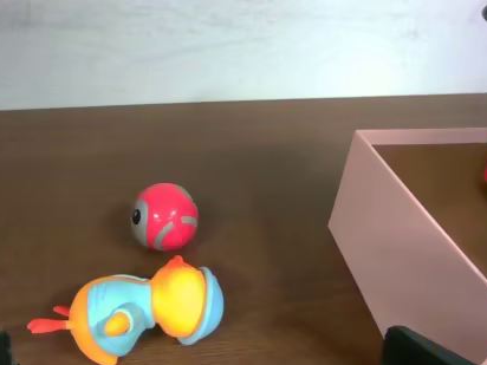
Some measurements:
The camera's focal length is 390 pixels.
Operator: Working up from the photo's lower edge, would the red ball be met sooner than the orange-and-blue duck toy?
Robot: no
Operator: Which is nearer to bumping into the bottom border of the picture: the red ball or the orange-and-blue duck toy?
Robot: the orange-and-blue duck toy
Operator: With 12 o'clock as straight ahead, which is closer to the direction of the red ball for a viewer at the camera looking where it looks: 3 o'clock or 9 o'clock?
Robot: 9 o'clock
